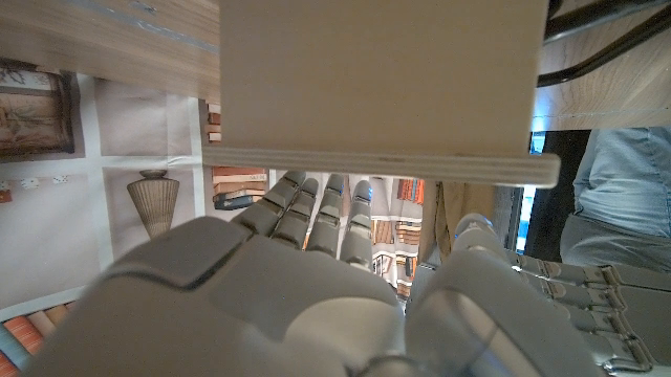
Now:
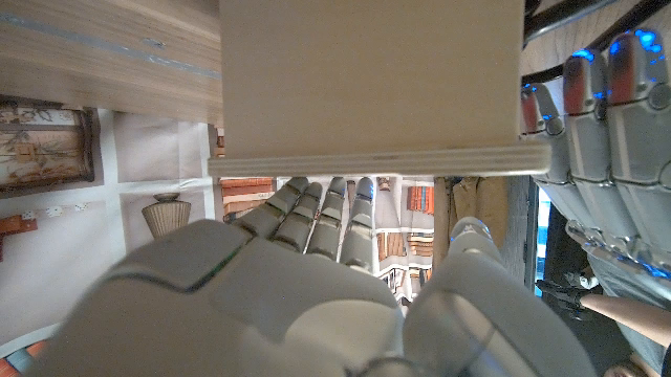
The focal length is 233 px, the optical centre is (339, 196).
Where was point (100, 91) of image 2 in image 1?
[80, 55]
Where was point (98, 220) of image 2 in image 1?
[79, 194]
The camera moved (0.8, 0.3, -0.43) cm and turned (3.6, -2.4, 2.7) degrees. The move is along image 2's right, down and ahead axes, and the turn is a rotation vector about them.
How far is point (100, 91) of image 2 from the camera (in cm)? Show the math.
In image 1: (80, 55)
Lens distortion: small, but non-square pixels can throw off triangulation
Depth by eye ≈ 25.3 cm
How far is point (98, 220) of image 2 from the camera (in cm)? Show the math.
In image 1: (79, 194)
Lens distortion: small
Corrected for the turn = (79, 194) rotated by (-3.6, 2.4, -2.7) degrees = (100, 220)
Parallax in x = 100 - 98 = 2 px, too small to triangulate
Depth by eye ≈ 40.6 cm
